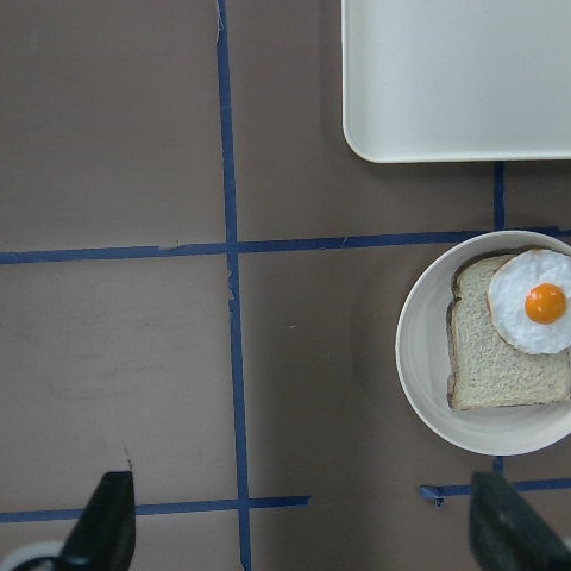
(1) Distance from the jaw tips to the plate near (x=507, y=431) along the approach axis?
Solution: 13 in
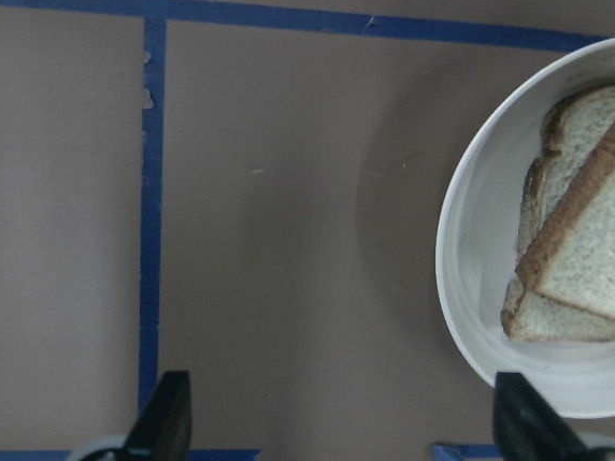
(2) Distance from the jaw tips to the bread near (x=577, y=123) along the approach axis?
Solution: 4 in
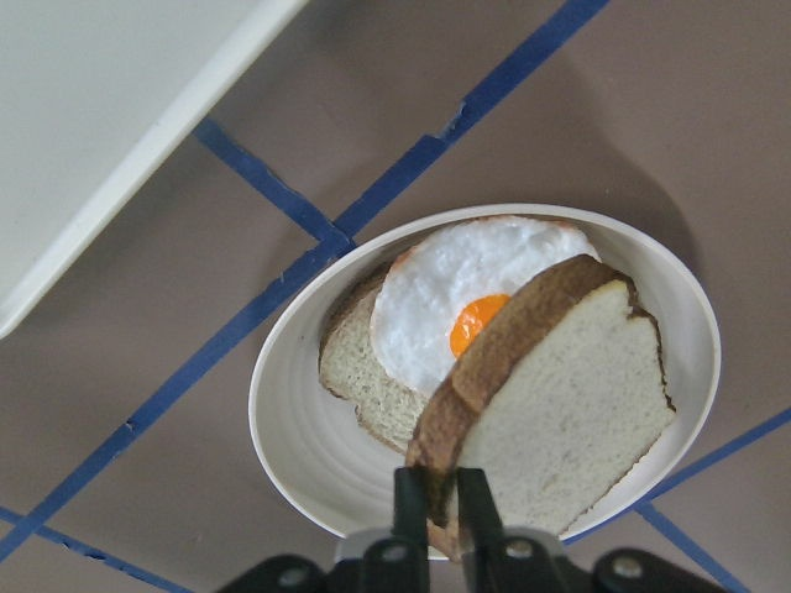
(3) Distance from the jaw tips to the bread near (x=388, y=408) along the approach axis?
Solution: 4 in
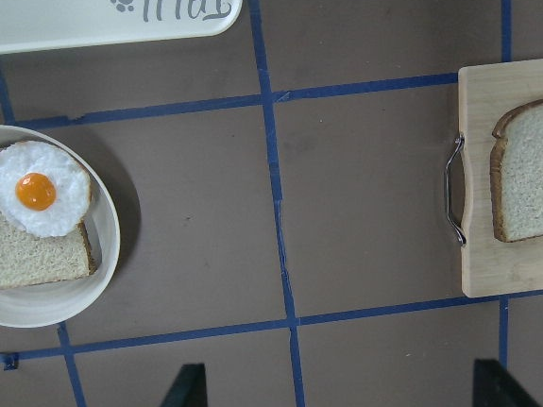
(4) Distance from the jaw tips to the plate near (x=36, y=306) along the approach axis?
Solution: 11 in
